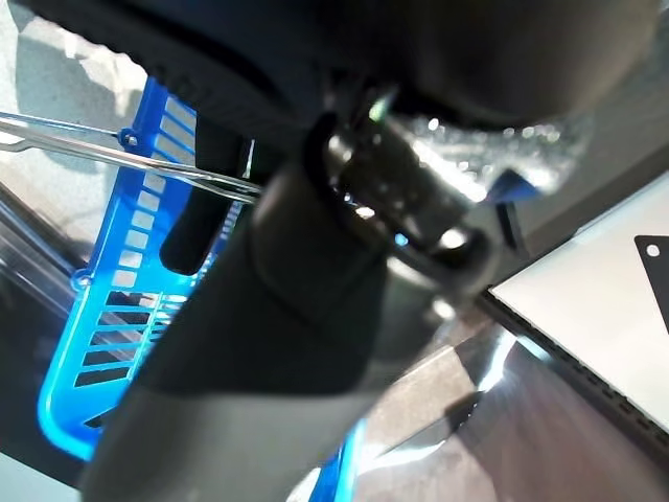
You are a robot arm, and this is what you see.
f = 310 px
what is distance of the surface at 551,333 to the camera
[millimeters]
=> approx. 461 mm
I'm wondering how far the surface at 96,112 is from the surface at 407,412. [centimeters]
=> approx. 72.4 cm
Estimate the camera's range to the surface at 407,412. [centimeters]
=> approx. 63.8 cm
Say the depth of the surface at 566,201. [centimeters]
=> approx. 49.9 cm
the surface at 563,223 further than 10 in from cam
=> yes
